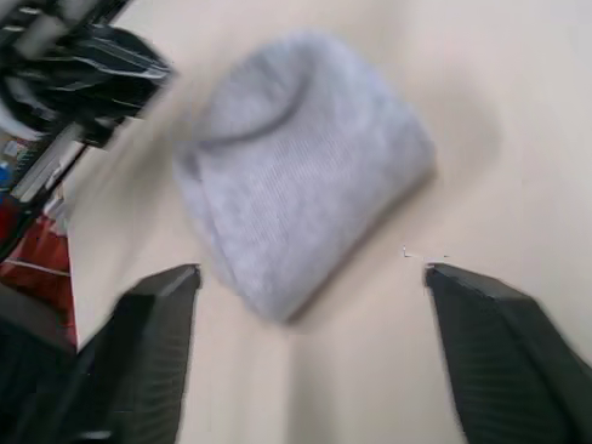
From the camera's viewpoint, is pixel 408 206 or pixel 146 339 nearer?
pixel 146 339

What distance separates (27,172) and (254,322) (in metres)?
0.112

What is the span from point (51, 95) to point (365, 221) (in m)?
0.135

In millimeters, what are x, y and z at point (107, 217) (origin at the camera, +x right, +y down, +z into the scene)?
(-134, -3, 335)

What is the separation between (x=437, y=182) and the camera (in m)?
0.165

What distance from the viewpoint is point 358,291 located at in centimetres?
16.3

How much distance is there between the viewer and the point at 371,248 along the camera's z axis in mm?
168

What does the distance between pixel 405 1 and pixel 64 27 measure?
0.510ft

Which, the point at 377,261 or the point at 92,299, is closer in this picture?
the point at 377,261

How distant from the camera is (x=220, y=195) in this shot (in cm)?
18.3

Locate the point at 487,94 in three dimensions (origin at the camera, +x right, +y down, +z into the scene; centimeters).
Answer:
(6.8, -4.5, 17.1)

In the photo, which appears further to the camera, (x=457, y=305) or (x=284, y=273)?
(x=284, y=273)

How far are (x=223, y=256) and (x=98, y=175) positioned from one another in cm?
25.7

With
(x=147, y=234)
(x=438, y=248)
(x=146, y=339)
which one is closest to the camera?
(x=146, y=339)

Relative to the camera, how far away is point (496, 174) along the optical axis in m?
0.153

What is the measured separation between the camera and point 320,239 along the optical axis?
155 mm

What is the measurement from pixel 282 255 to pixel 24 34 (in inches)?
5.59

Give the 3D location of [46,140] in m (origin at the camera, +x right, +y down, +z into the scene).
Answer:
(-0.105, -0.034, 0.199)

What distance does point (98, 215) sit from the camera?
1.141ft

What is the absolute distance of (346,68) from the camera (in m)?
0.166

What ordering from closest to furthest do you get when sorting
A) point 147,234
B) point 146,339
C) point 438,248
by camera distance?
point 146,339, point 438,248, point 147,234

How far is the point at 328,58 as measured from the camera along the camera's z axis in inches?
6.76

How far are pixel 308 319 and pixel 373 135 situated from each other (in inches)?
2.68
